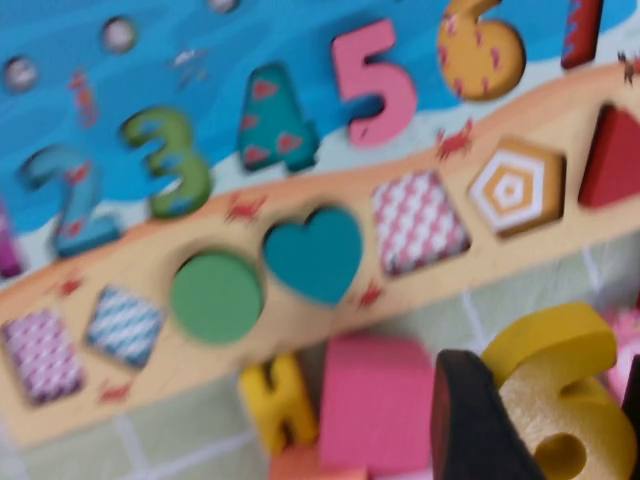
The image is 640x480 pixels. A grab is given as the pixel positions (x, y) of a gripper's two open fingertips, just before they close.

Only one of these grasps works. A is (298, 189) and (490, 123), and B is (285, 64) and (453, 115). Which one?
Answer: B

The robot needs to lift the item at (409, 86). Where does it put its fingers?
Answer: [[275, 107], [474, 49]]

